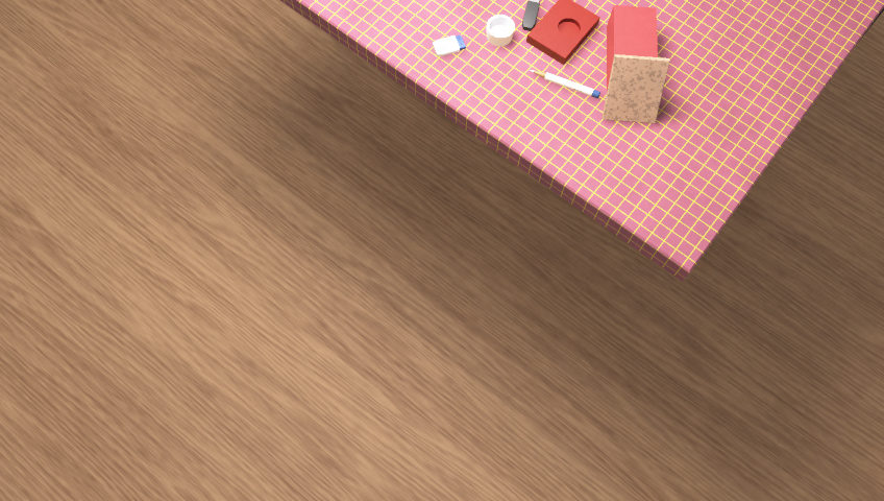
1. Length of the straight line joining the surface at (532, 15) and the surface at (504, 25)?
Approx. 3.7 cm
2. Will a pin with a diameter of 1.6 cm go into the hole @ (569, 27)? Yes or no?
Yes
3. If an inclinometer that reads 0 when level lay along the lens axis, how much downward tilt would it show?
Approx. 67 degrees
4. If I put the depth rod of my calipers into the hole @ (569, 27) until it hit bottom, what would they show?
Approx. 0.7 cm
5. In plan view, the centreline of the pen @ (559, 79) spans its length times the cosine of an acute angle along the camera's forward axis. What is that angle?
Approx. 69 degrees
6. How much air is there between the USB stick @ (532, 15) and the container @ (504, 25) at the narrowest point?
Approx. 1.4 cm
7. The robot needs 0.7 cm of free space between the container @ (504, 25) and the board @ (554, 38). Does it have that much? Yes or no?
Yes
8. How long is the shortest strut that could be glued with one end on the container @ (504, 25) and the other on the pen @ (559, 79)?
Approx. 4.5 cm
